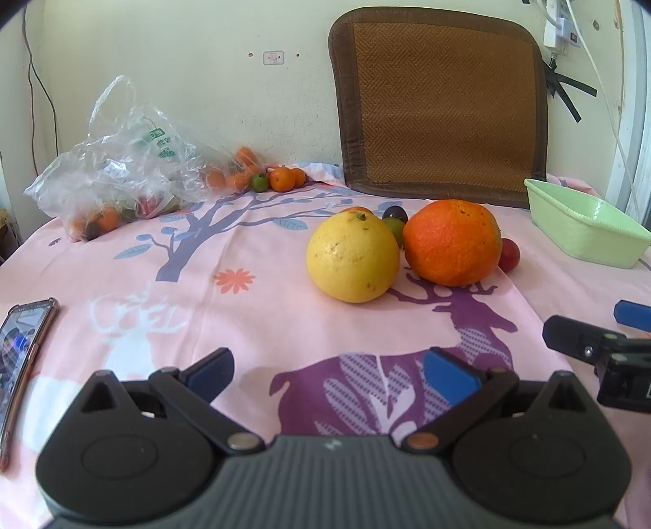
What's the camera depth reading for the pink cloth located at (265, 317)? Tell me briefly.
Depth: 19.5 cm.
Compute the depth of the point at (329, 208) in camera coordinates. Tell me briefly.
I'd estimate 36.4 cm.
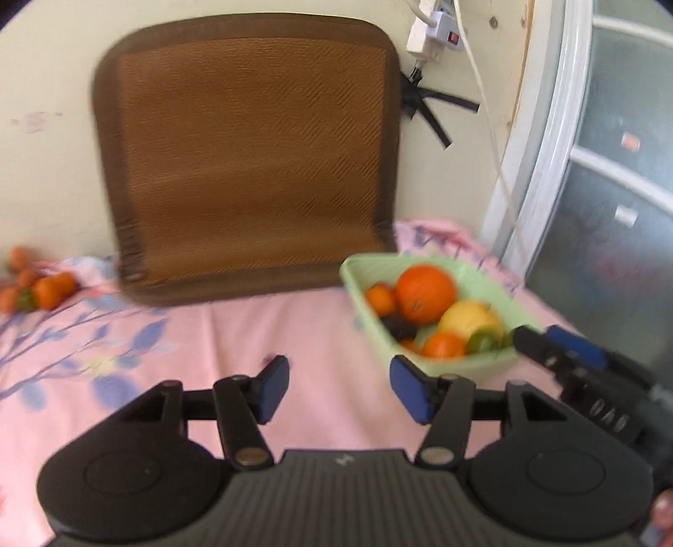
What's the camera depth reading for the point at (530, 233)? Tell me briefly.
Depth: 50.3 cm.
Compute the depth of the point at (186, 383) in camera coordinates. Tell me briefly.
I'd estimate 21.9 cm.
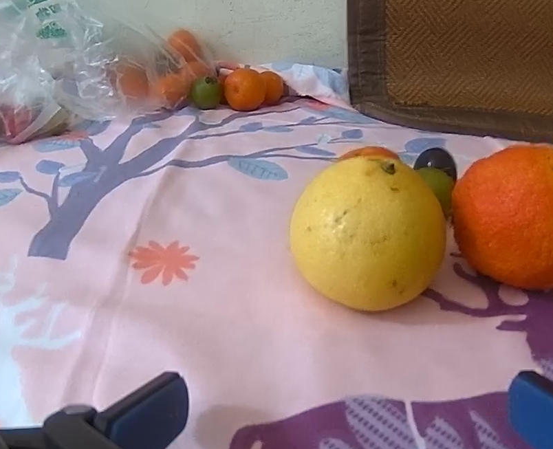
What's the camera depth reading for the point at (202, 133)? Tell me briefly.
Depth: 37.7 cm.
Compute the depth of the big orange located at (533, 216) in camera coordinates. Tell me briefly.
I'd estimate 18.5 cm.
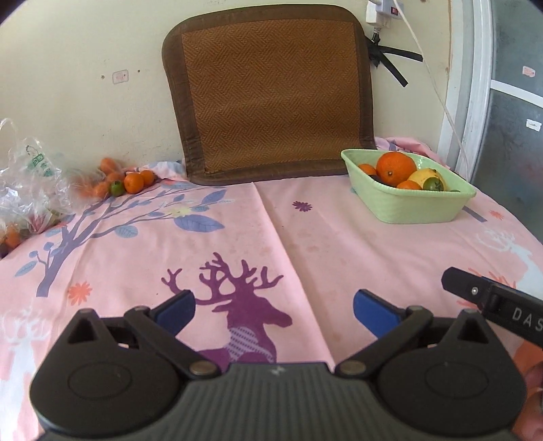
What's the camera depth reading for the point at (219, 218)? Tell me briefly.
Depth: 30.7 cm.
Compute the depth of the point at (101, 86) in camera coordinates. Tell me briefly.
I'd estimate 33.6 cm.
